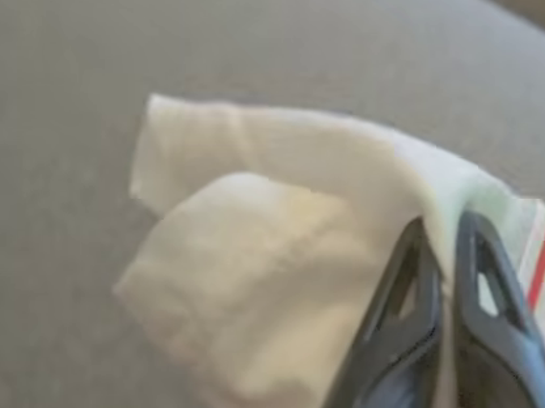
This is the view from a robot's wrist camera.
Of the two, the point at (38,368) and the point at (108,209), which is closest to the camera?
It looks like the point at (38,368) is nearer.

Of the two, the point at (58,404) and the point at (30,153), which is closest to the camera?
It looks like the point at (58,404) is nearer.

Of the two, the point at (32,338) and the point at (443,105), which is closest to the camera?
It looks like the point at (32,338) is nearer.

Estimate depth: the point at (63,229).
About 0.251 meters.

